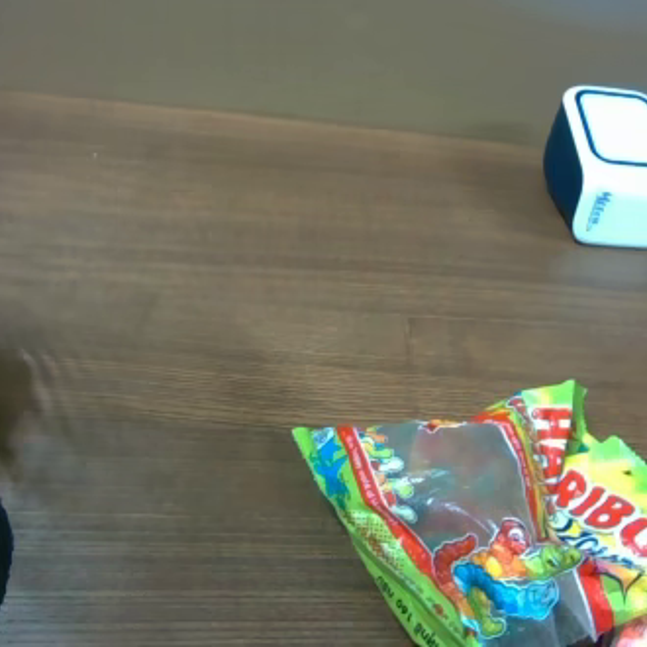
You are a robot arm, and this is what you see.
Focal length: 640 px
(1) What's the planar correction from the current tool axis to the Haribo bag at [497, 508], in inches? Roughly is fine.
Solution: You'd move 3 inches right and 5 inches down.
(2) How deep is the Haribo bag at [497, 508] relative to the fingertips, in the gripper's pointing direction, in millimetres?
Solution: 130 millimetres or so.
